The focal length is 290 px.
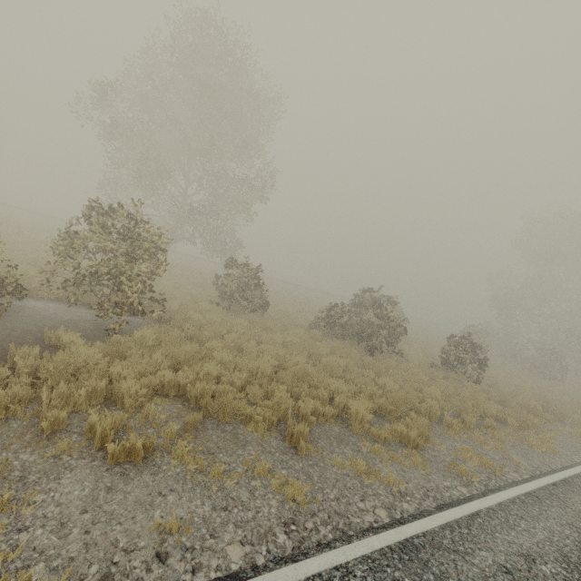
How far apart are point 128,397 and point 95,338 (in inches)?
147

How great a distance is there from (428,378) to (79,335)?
1315cm

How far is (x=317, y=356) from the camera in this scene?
35.7 feet

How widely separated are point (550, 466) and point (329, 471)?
23.9 feet

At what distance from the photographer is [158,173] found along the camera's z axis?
20.6 meters

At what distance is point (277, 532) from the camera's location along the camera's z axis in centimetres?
355

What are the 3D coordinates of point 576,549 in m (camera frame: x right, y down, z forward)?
(4.48, 4.06, 4.55)

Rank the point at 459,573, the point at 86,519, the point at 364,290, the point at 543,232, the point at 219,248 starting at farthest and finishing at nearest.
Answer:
the point at 543,232 > the point at 219,248 > the point at 364,290 > the point at 459,573 > the point at 86,519

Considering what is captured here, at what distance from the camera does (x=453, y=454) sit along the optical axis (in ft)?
22.9

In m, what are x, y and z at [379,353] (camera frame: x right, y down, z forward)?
(4.61, 3.29, 15.14)

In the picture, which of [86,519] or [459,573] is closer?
[86,519]

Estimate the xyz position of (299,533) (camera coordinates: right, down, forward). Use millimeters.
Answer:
(107, 3001, 3590)

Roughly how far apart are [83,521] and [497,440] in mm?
10227

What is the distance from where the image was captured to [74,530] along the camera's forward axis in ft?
9.55

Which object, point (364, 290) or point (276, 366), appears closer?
point (276, 366)

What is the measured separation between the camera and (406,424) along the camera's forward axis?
755 cm

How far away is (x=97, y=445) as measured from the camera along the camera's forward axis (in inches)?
156

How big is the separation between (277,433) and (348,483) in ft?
4.85

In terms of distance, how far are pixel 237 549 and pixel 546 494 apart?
265 inches

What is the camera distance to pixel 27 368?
5.17m

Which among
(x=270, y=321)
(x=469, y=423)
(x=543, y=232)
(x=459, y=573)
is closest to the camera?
(x=459, y=573)

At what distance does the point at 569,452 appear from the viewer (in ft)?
31.3
